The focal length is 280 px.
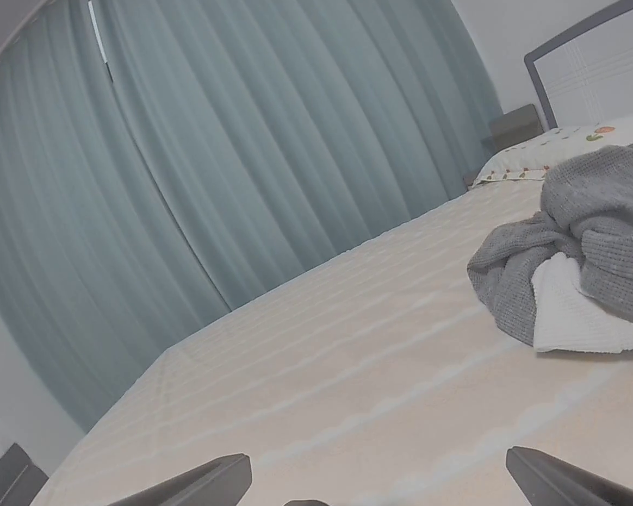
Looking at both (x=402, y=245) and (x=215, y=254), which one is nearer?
(x=402, y=245)

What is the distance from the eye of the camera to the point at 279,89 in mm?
1258

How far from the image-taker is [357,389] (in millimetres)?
231

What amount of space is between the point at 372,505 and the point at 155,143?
1586mm

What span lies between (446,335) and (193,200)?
1.340 meters

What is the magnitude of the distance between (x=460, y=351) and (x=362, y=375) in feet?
0.317

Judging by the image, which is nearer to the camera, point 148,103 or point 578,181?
point 578,181

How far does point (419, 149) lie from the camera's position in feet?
4.188

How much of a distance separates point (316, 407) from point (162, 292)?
1.396 meters

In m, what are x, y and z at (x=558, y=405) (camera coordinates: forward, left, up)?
(0.107, -0.138, -0.082)

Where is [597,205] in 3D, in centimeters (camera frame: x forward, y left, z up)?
(13.7, -18.7, 4.5)

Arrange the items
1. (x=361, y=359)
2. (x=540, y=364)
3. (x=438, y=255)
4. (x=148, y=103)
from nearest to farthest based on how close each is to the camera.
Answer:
(x=540, y=364), (x=361, y=359), (x=438, y=255), (x=148, y=103)

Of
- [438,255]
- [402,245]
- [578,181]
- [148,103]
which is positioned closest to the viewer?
[578,181]

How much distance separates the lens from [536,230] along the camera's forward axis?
21.3 centimetres

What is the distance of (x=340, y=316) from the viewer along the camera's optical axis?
434 millimetres

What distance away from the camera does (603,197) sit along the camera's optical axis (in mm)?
135

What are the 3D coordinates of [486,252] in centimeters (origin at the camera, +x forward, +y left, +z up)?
(25.4, -17.0, 0.7)

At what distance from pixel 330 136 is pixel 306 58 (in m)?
0.400

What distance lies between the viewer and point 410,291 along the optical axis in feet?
1.252

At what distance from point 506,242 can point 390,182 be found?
1.115m

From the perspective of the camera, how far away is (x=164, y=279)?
1.379m

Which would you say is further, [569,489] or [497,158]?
[497,158]

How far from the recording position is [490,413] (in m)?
0.132
